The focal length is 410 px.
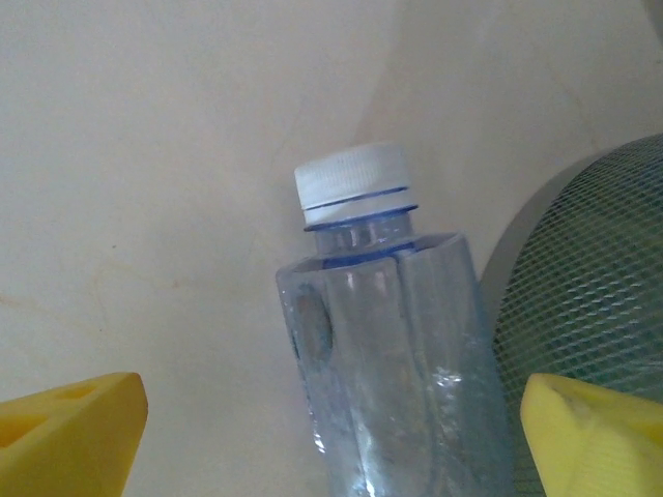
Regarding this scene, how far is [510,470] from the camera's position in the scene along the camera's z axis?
111mm

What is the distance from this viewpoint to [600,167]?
15.4cm

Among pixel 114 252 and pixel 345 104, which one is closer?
pixel 114 252

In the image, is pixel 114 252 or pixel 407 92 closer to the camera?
pixel 114 252

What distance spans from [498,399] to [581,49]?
0.157 m

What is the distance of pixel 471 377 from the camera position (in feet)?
0.332

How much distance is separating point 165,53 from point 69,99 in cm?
3.2

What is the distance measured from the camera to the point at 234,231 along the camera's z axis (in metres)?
0.134

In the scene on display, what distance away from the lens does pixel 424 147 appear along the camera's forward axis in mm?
154

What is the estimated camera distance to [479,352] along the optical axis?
0.104 meters

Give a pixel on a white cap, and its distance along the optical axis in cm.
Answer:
(352, 181), 10.2 cm

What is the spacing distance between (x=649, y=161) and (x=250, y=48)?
0.141 meters

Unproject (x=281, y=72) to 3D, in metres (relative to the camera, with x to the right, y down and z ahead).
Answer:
(-0.016, -0.060, 0.138)

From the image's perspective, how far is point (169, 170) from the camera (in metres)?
0.128

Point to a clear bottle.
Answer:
(399,362)

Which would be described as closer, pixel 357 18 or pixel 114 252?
pixel 114 252

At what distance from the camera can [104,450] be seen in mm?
79

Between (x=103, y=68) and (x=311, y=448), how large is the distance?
0.141m

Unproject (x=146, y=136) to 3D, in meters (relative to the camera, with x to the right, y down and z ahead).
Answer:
(-0.057, -0.035, 0.126)
